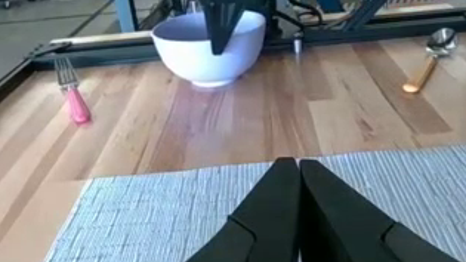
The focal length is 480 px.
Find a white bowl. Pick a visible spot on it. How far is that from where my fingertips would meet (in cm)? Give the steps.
Where the fingertips would meet: pixel (305, 184), depth ≈ 11.0 cm
White bowl: pixel (206, 68), depth ≈ 55.9 cm
Ahead = object depth - fingertip depth = 55.9 - 11.0 = 44.9 cm
Right of the fingertips ≈ -7.4 cm
Down from the fingertips ≈ -5.7 cm
Straight-line distance = √(ahead² + right² + down²) = √(44.9² + (-7.4)² + (-5.7)²) = 45.9 cm
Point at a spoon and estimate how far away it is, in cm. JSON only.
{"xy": [443, 40], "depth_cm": 61.7}
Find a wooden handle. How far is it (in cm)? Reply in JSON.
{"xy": [413, 88], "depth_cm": 51.2}
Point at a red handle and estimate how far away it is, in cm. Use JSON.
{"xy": [74, 99], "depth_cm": 53.9}
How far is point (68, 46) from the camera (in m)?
0.73
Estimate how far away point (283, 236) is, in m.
0.07
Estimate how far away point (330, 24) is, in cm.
68.9
